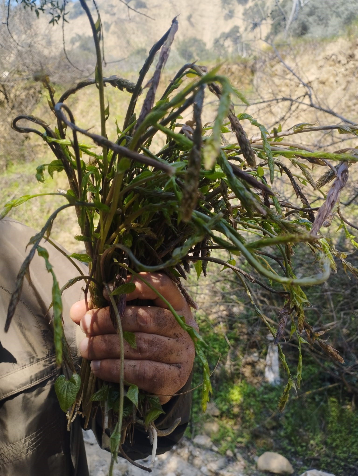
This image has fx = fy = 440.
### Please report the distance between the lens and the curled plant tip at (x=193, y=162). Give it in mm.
Looks like 241mm.

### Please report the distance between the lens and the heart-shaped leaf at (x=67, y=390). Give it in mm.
Looks like 365mm.

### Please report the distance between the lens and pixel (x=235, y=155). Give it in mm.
Looks like 394mm.

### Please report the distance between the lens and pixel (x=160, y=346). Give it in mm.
Looks like 463mm.

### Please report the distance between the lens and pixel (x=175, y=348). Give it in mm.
Looks like 475mm.

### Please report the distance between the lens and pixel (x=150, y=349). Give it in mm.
Looks like 457mm.

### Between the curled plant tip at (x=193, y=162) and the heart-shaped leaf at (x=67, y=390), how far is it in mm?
Roughly 233mm.

